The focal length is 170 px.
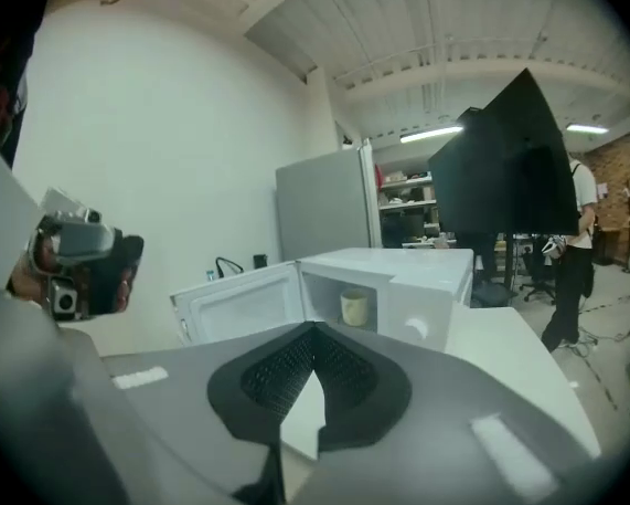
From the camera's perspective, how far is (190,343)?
0.306m

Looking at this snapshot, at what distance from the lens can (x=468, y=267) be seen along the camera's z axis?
26.0 cm

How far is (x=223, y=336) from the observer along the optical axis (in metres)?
0.381

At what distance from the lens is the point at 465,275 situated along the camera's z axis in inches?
8.85
